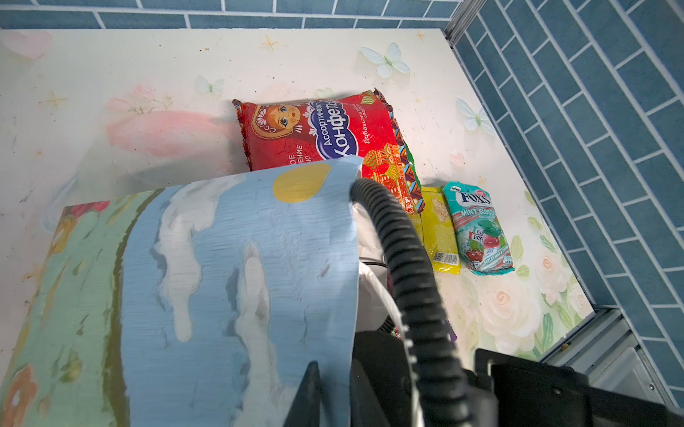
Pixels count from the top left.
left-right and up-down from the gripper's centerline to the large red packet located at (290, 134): 56 millimeters left / 50 millimeters up
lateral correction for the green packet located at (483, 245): right
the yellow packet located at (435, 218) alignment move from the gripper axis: 170 millimeters right / 78 millimeters down
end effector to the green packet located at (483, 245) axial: 273 millimeters
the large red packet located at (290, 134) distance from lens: 311 millimeters
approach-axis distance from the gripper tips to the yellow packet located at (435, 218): 299 millimeters
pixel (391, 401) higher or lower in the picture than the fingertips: lower
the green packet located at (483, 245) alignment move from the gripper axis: 243 millimeters right / 110 millimeters down
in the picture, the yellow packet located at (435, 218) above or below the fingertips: above
